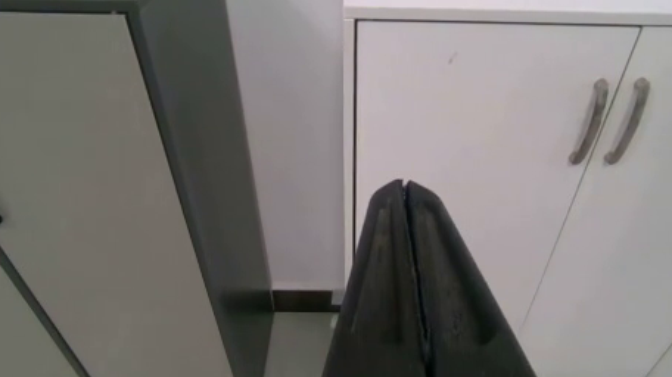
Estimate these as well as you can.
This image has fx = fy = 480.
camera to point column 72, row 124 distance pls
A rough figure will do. 17 in.
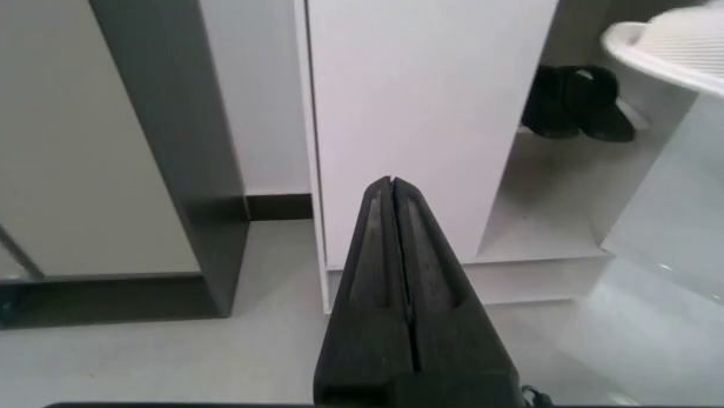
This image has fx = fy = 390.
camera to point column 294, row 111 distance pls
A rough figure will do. 25 in.
